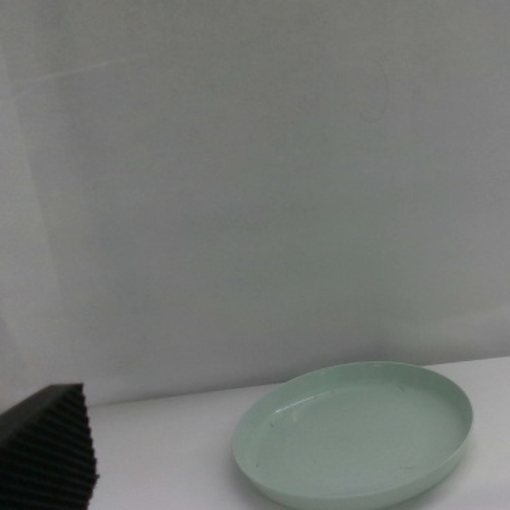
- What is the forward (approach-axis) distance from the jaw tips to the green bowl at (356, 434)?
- Around 33.0 cm
